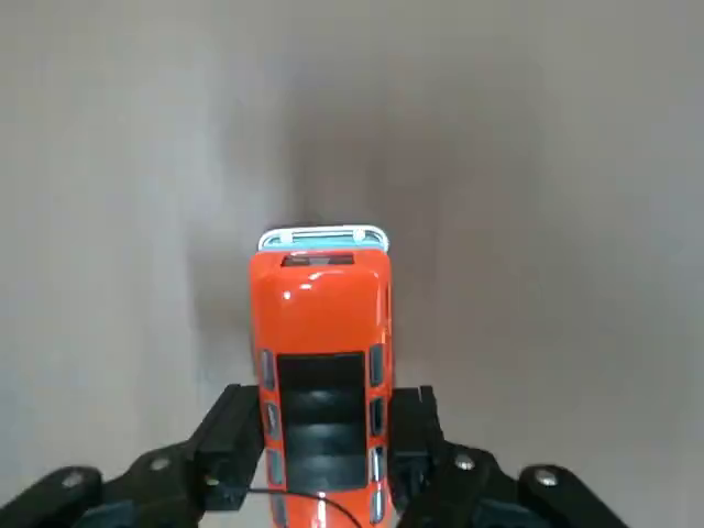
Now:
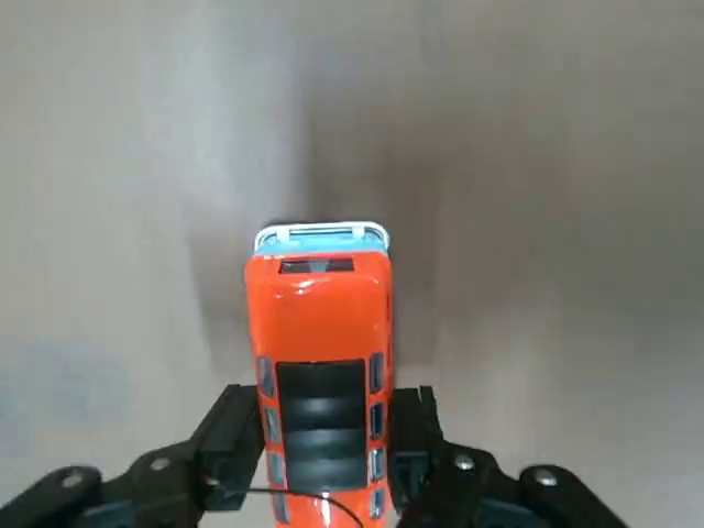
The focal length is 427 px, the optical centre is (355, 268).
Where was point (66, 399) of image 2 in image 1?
out of view
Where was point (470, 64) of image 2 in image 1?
out of view
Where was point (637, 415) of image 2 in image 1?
out of view
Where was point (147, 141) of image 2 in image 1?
out of view
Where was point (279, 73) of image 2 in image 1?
out of view
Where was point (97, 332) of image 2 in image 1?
out of view
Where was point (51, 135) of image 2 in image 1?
out of view
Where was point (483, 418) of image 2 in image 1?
out of view
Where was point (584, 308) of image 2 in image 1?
out of view
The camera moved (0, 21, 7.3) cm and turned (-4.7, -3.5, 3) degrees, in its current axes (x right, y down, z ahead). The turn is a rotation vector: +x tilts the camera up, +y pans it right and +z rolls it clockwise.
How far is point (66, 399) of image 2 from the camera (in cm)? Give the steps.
In image 1: out of view, so can't triangulate
Depth by eye ≈ 18.4 cm
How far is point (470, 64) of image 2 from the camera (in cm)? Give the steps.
In image 1: out of view, so can't triangulate
Depth by eye ≈ 15.3 cm
